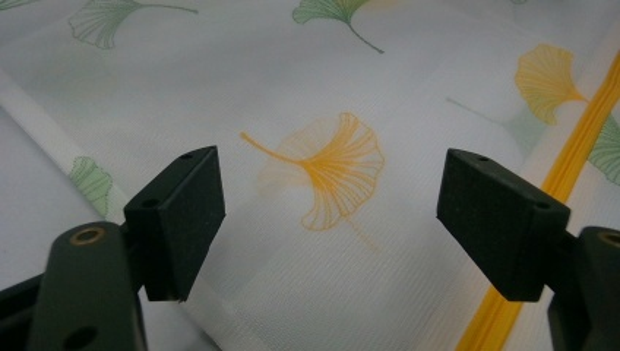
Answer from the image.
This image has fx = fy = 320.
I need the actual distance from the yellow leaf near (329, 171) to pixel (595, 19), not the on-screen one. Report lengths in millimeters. 192
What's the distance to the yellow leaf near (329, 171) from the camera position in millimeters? 132
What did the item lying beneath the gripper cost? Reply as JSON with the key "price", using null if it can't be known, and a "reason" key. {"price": null, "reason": "The photo can't show what the item cost."}
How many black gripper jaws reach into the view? Two jaws
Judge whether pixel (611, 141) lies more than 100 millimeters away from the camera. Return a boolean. true
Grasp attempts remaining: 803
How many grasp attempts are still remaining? There are 803 grasp attempts remaining.
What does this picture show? It shows a gripper's black jaws over a sheer white material printed with green and yellow fan-shaped leaves, with a yellow strip running along the right side.
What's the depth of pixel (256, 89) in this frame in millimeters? 149
